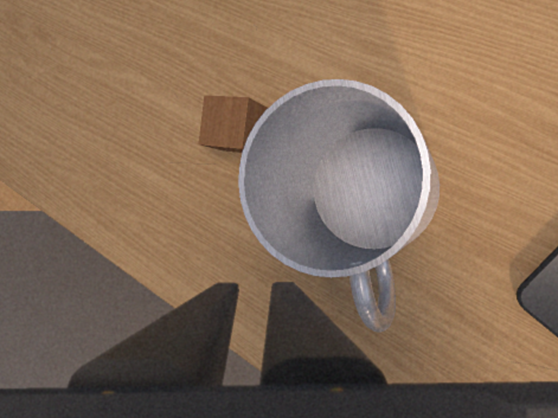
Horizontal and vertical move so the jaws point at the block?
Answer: Left 32 mm and up 36 mm
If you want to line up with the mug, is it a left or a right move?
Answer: Right
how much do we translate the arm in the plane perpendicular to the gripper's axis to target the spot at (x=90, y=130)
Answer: Left 172 mm and up 23 mm
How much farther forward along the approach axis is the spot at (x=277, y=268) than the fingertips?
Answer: 188 mm
